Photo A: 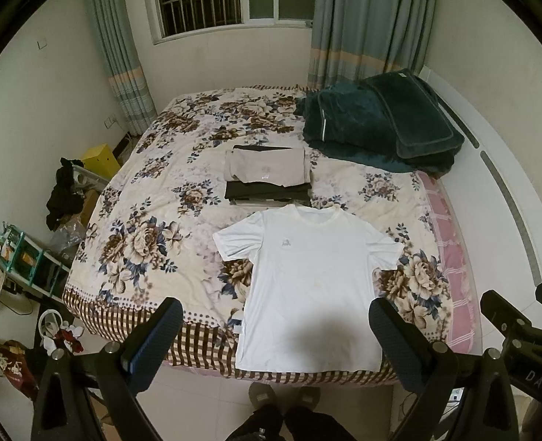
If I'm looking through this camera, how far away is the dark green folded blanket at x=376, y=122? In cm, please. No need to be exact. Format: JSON {"value_cm": 98}
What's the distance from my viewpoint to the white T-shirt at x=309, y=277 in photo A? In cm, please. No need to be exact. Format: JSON {"value_cm": 75}
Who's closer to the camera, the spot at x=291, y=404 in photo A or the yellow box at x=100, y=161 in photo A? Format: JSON {"value": "spot at x=291, y=404 in photo A"}
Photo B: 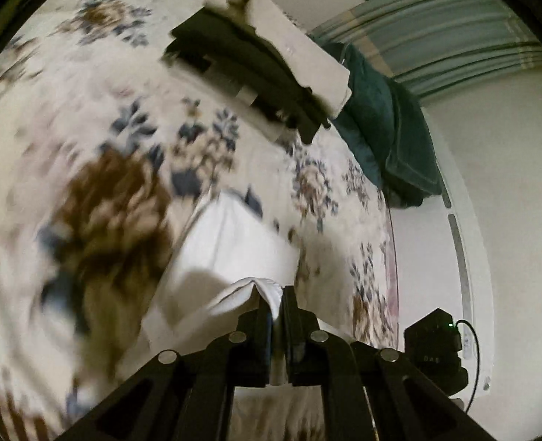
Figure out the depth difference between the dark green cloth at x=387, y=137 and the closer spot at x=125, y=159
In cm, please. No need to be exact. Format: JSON {"value_cm": 56}
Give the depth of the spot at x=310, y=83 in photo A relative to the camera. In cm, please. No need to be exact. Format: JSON {"value_cm": 157}
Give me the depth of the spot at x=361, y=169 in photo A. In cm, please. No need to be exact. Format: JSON {"value_cm": 103}
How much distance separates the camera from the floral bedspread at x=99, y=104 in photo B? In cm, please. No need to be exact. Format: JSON {"value_cm": 20}
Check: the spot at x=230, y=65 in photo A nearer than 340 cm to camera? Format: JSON {"value": true}
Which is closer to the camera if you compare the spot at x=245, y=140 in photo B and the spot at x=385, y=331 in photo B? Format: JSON {"value": "spot at x=245, y=140 in photo B"}
